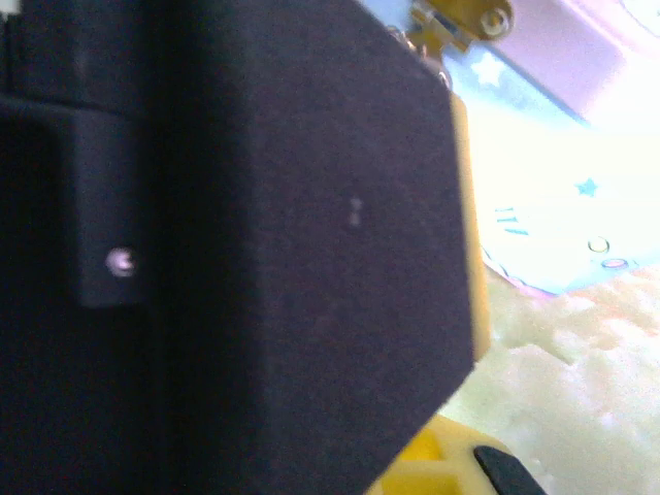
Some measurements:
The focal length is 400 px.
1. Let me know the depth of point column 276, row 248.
3.1 centimetres
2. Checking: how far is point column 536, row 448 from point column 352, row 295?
13.7 centimetres
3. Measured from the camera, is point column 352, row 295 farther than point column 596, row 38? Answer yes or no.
no
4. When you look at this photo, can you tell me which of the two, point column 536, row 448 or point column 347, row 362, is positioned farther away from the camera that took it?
point column 536, row 448
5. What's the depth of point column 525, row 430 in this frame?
13.6 centimetres
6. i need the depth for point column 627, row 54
7.7 centimetres
